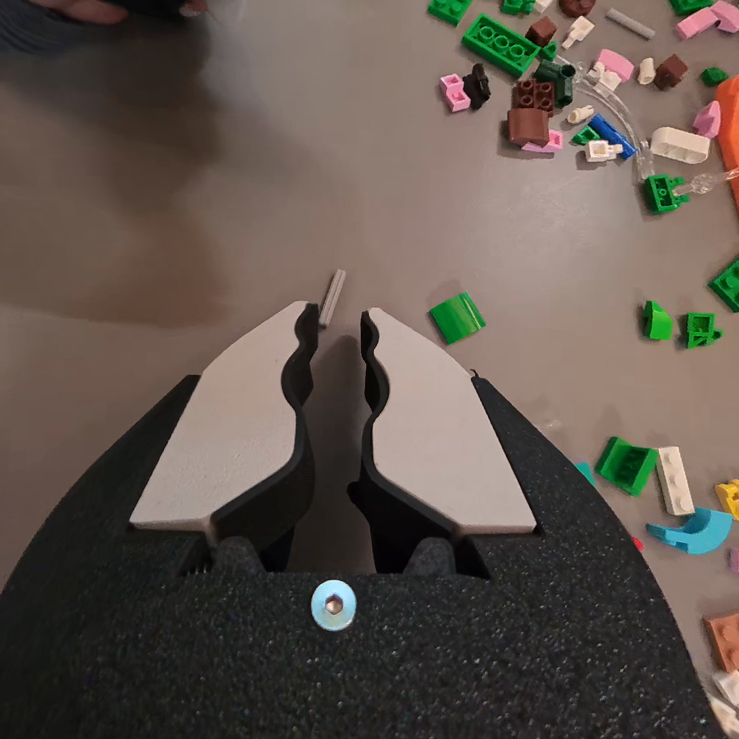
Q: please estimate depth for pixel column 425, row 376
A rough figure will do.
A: Approximately 0.10 m.
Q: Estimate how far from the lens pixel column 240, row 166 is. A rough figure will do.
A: Depth: 0.15 m.
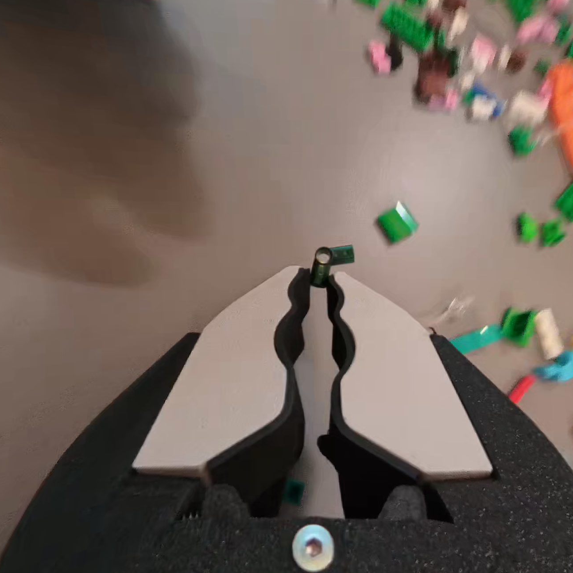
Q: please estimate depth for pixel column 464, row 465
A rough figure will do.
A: Approximately 0.06 m.
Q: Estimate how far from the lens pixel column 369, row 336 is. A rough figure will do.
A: Depth: 0.09 m.
